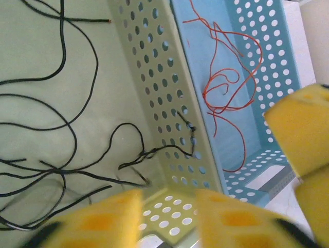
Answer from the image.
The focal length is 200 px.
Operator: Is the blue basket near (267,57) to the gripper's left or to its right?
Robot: right
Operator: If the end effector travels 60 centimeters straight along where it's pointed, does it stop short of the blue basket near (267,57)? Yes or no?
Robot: no
